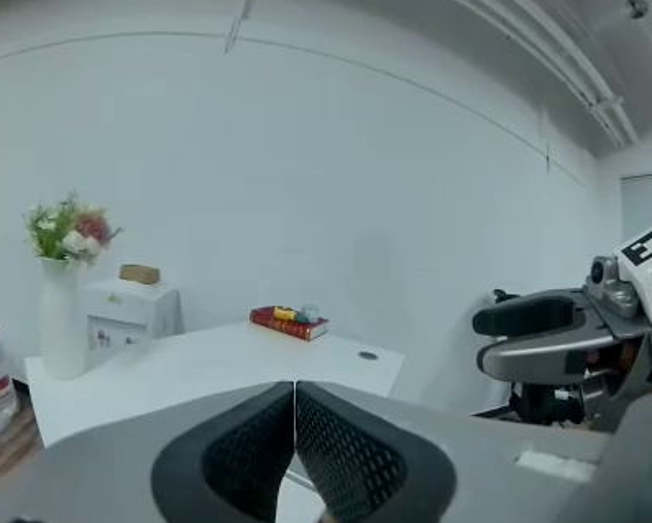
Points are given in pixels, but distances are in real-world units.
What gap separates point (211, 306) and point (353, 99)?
1323 millimetres

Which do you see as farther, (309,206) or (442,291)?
(442,291)

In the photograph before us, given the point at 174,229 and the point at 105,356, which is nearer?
the point at 105,356

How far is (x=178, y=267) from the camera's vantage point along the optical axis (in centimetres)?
103.9

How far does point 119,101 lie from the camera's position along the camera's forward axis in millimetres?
884

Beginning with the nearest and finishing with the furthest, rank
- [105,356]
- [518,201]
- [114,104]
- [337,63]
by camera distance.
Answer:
1. [105,356]
2. [114,104]
3. [337,63]
4. [518,201]

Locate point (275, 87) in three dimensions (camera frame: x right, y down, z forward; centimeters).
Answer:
(-24.7, -90.0, 110.3)

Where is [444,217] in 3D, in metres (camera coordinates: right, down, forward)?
(0.702, -0.254, 1.401)

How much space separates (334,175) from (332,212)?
0.638 feet

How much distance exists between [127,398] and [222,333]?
1.500ft

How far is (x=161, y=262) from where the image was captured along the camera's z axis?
1.016 metres

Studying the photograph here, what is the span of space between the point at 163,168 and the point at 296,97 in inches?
29.98

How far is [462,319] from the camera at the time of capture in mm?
1479

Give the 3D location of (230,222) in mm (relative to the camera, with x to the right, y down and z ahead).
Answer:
(-443, -181, 1092)

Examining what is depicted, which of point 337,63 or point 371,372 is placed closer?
point 371,372

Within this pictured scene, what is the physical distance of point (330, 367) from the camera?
69.4 centimetres

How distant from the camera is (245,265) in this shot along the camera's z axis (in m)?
1.123

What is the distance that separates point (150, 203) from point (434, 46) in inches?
82.27

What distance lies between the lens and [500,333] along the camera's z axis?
9.02 inches

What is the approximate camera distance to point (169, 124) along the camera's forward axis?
97.5 cm

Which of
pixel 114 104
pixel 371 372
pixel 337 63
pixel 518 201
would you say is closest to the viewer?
pixel 371 372

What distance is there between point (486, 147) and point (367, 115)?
930mm

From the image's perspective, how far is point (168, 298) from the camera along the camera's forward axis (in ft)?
2.996
